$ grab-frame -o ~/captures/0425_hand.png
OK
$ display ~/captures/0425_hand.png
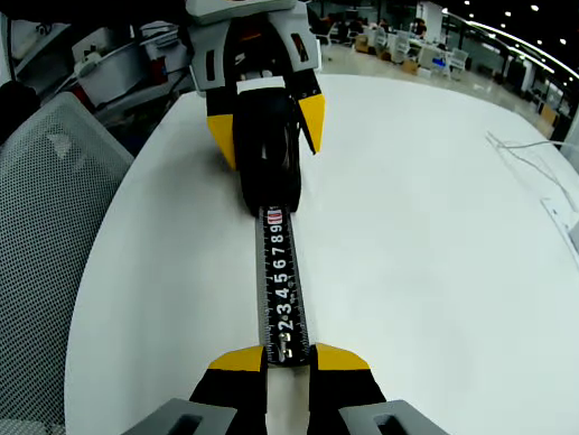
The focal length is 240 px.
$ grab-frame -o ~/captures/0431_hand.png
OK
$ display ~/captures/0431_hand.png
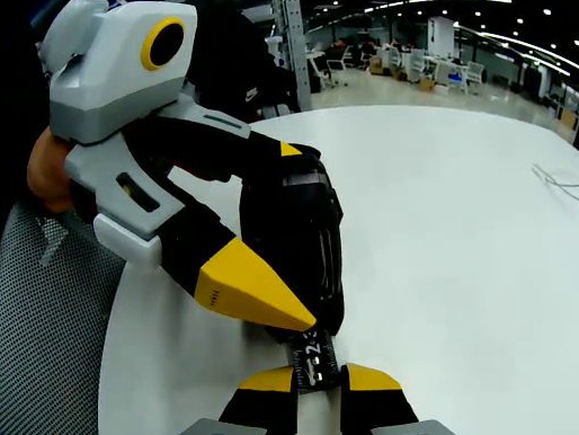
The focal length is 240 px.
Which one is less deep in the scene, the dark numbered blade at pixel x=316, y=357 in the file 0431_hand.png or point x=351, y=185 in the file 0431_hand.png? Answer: The dark numbered blade at pixel x=316, y=357 in the file 0431_hand.png.
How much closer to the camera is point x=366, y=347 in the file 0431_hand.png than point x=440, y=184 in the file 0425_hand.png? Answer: 8.1 cm.
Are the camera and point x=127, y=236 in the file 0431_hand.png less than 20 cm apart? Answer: Yes.
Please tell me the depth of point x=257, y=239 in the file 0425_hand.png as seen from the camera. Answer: 16.7 cm.
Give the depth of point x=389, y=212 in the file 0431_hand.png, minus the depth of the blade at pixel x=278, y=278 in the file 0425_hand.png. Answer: 5.7 cm.
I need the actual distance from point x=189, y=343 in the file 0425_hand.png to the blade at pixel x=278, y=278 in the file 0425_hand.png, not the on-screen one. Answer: 6.9 cm.
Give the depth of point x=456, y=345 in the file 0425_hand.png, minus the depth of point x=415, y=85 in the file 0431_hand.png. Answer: -307.6 cm.
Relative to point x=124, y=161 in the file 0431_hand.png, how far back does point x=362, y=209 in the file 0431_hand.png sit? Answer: 11.0 cm.
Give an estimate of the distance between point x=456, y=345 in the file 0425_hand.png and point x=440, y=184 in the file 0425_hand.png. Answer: 15.3 cm.
